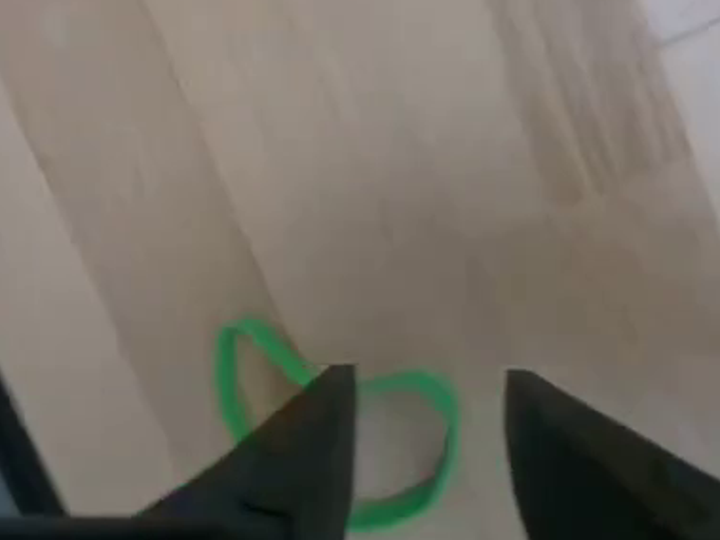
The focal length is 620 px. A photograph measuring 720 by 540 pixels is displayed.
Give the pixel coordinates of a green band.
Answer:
(405,499)

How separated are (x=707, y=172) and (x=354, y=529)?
11.5 cm

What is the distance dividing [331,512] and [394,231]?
0.240 feet

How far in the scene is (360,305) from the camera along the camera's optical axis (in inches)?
5.64

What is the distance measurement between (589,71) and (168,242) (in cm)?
10.5

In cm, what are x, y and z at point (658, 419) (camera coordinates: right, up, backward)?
(6.3, -3.1, -12.7)

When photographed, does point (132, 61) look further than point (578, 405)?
Yes

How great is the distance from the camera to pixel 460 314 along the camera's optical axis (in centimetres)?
13.6

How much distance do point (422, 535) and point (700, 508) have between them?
0.100 meters

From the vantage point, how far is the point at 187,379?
16.2 cm

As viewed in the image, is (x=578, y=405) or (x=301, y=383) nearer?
(x=578, y=405)

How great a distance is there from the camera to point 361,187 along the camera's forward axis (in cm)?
13.8

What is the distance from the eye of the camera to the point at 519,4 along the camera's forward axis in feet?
0.399

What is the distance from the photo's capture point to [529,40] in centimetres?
12.2

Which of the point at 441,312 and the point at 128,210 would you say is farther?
the point at 128,210

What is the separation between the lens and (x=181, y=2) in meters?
0.144

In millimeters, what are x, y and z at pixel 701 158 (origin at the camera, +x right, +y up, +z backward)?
(65, 21, -116)

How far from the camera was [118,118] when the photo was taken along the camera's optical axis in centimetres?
15.5
